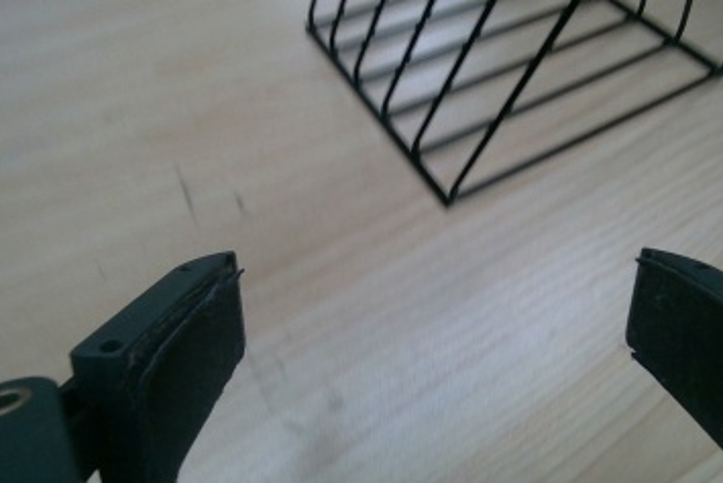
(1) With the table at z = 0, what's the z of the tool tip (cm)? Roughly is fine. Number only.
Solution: 6
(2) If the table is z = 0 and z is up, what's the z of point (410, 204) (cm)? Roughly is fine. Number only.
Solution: 0
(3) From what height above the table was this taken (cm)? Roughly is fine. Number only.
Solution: 16
